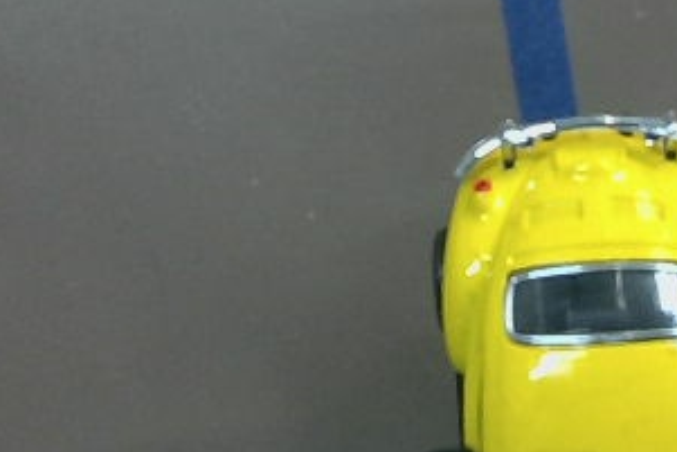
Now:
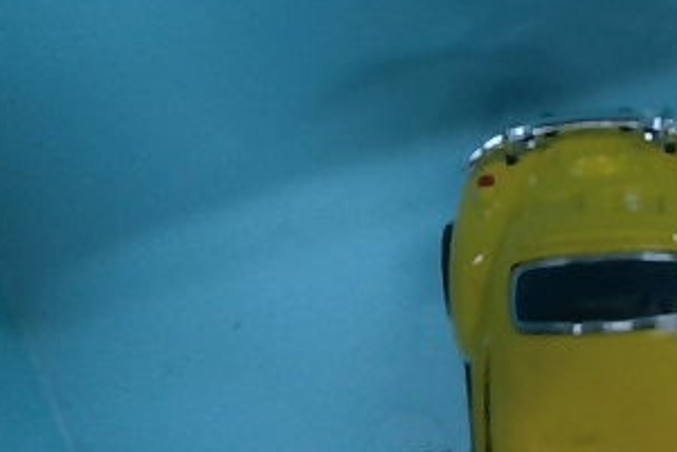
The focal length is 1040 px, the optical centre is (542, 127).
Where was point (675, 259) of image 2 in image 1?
moved
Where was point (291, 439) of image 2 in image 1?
out of view
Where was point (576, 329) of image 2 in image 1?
moved
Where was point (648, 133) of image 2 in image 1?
moved
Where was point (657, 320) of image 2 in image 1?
moved
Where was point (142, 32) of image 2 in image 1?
out of view
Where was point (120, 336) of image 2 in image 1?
out of view
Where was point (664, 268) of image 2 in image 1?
moved
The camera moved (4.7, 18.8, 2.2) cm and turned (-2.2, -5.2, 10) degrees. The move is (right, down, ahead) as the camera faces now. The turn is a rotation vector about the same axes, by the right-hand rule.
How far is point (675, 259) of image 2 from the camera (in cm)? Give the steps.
Same point in image 1: it moved, so can't triangulate
Depth by eye ≈ 14.2 cm
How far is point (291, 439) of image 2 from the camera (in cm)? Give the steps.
Same point in image 1: out of view, so can't triangulate
Depth by eye ≈ 19.4 cm
